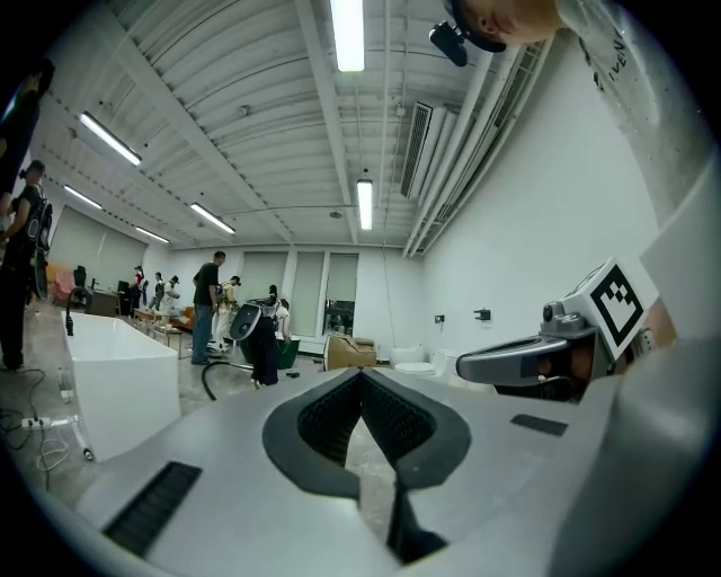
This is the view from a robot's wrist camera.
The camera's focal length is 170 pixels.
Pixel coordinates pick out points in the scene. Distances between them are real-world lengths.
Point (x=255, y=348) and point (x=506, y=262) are 280cm apart.
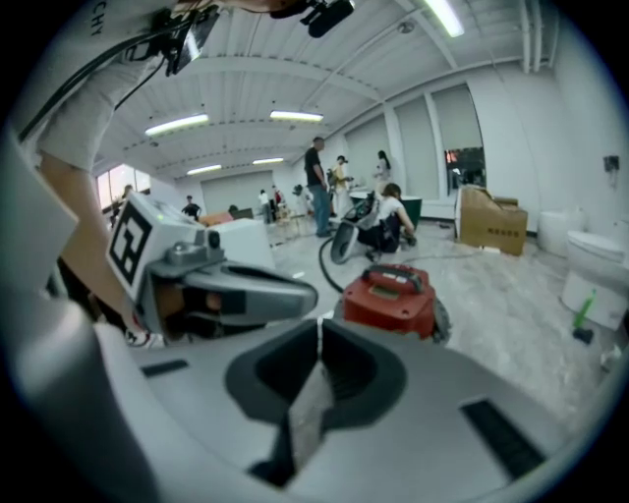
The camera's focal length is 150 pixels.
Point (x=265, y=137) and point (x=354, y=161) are 291cm apart.
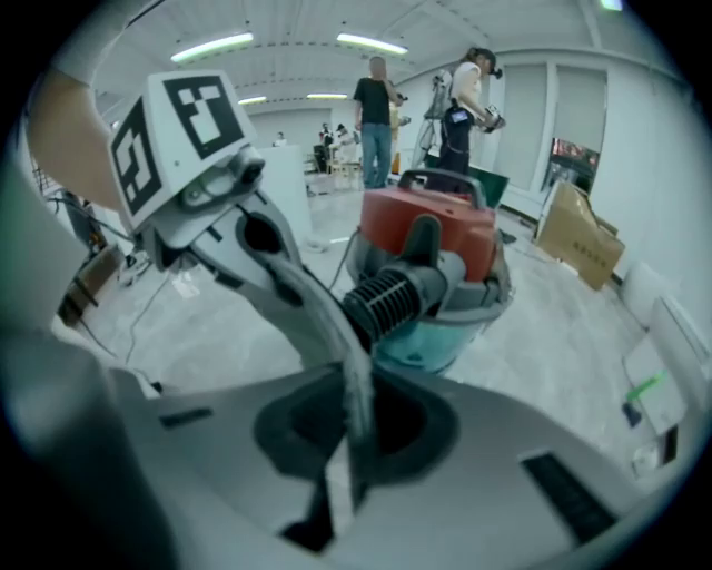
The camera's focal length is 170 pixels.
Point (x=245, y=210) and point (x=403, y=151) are 459cm apart.
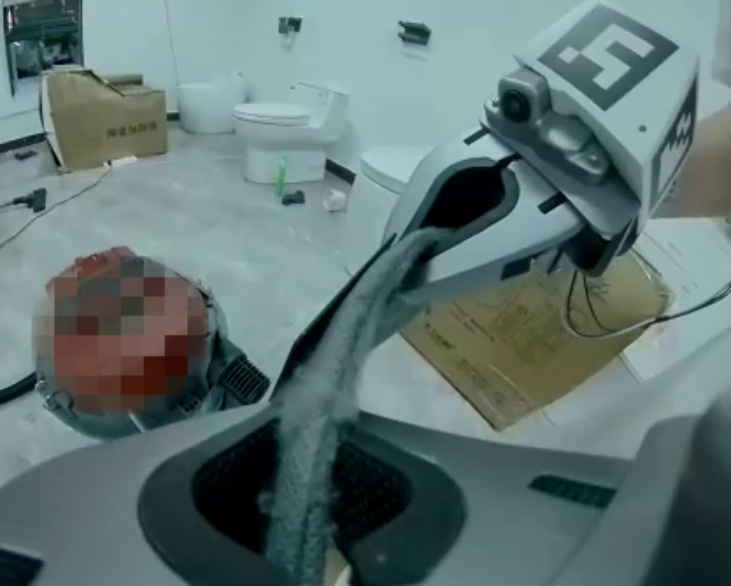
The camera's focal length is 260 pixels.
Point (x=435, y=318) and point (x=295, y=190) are 121cm apart.
